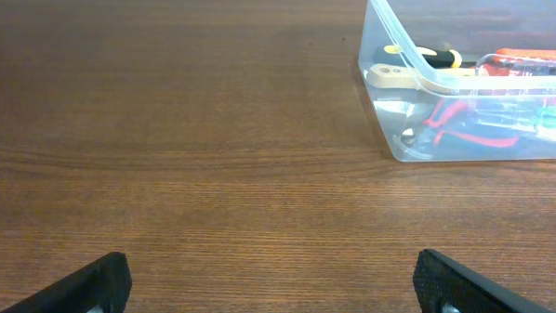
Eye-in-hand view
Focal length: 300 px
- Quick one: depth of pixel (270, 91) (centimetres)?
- approximately 33.8 centimetres
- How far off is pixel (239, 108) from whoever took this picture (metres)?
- approximately 0.319 metres
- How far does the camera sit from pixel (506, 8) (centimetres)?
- approximately 47.0 centimetres
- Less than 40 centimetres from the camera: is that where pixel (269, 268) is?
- yes
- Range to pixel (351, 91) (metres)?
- approximately 0.339 metres
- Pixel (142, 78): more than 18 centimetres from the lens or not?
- yes
